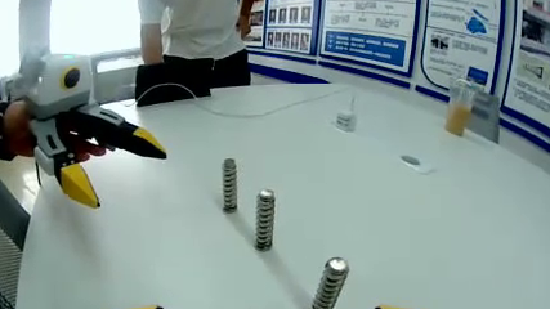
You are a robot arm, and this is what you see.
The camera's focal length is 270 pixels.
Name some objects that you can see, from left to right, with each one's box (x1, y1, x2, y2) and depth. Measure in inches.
1. metal spring: [223, 158, 237, 212], 10.5 in
2. metal spring: [255, 189, 276, 251], 8.8 in
3. white power adapter: [335, 94, 357, 133], 21.8 in
4. plastic cup: [444, 79, 477, 136], 24.7 in
5. gray mesh chair: [468, 90, 500, 143], 54.7 in

